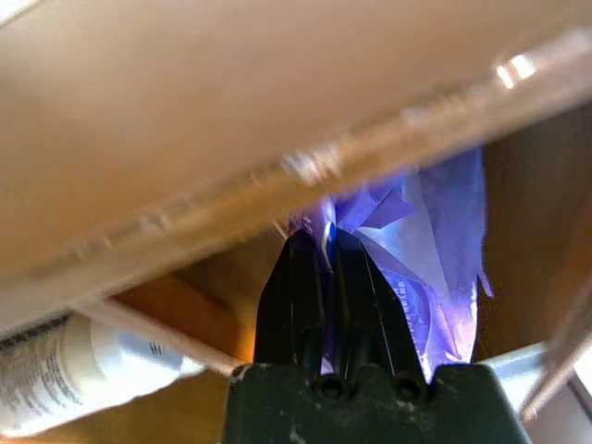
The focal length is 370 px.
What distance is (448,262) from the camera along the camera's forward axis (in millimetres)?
124

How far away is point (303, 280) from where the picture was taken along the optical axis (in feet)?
0.269

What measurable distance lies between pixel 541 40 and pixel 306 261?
69 mm

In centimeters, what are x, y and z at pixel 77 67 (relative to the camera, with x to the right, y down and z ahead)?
(-5.6, -4.0, 9.3)

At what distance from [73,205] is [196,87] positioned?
0.047 meters

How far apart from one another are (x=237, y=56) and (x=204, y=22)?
1.1cm

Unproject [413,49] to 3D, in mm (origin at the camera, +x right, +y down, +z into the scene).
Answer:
(26, -39, 82)

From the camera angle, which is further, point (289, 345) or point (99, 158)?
point (99, 158)

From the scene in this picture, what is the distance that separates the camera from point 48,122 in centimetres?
9.6

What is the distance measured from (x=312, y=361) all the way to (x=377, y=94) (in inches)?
2.35

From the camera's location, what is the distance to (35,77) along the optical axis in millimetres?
94

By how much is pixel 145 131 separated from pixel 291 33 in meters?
0.044

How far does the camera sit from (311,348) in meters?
0.071

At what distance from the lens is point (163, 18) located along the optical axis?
0.088 meters

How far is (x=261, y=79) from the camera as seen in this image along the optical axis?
87mm

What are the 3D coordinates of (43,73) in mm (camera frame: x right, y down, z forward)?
(-66, -39, 94)

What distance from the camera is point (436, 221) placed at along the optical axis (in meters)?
0.123

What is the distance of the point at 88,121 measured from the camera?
0.313ft

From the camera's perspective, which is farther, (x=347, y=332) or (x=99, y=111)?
(x=99, y=111)
